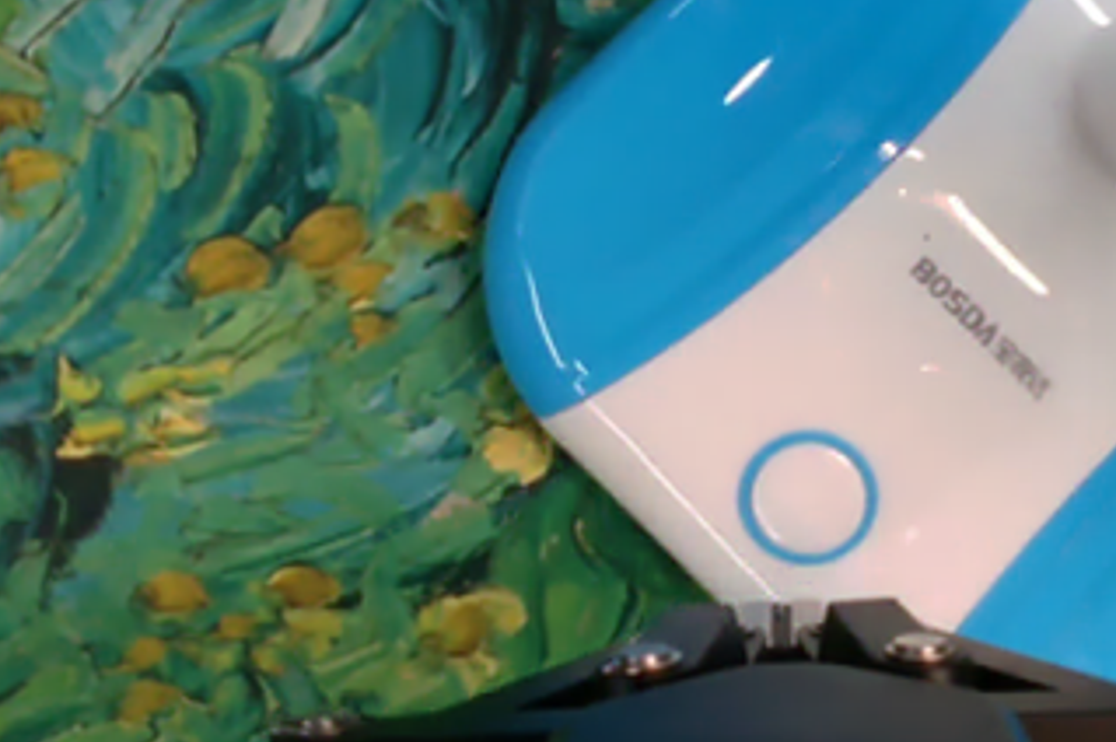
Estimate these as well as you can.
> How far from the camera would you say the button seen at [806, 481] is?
The picture puts the button seen at [806, 481] at a depth of 30.5 centimeters.
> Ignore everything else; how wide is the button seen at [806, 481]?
The real width of the button seen at [806, 481] is roughly 2.6 centimeters.
